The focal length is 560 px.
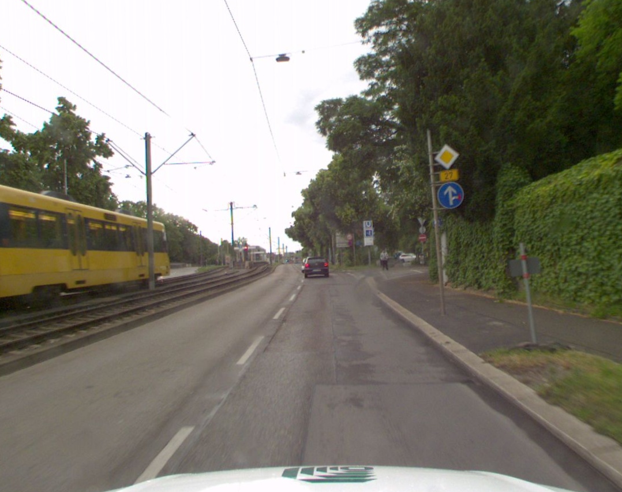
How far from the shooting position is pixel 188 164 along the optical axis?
26.6 m

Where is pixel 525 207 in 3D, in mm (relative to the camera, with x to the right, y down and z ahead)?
(5416, -956, 14029)

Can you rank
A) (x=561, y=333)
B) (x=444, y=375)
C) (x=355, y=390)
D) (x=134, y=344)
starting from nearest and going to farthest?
(x=355, y=390), (x=444, y=375), (x=561, y=333), (x=134, y=344)

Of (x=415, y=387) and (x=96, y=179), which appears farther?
(x=96, y=179)

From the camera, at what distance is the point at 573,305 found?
11.4m

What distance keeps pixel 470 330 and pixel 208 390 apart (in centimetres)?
528

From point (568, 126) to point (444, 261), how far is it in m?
7.12

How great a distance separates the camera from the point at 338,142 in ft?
104

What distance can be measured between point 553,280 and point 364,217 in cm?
4066

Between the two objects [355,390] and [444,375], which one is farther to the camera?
[444,375]

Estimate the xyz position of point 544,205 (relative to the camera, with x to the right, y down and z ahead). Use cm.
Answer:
(542, -92, 1285)

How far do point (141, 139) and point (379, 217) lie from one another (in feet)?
98.5

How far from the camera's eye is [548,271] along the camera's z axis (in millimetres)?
13014

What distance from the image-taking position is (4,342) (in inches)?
448

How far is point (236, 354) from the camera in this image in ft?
30.3

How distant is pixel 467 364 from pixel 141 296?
61.1 ft

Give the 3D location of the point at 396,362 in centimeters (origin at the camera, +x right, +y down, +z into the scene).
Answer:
(126, 168, 812)

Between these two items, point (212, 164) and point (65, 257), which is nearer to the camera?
point (65, 257)

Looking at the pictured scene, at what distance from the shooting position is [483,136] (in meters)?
16.5

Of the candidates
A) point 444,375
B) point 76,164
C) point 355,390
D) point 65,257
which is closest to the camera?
point 355,390

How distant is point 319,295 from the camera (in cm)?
2217

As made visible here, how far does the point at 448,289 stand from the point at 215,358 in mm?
12804

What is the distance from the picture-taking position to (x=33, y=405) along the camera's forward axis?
6175 mm
